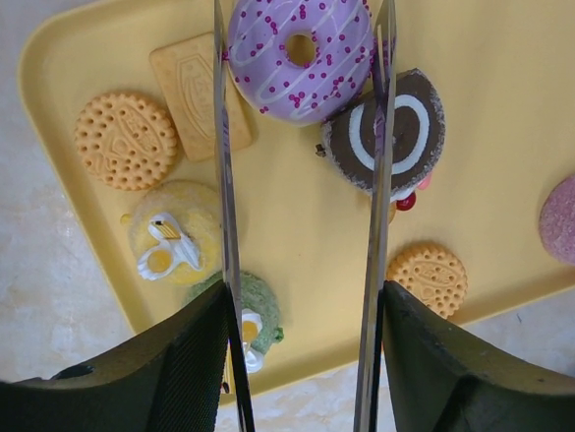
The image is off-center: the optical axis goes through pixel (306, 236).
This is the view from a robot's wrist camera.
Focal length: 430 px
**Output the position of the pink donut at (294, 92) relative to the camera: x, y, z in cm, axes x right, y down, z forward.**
[-0.5, -6.4, 19.0]

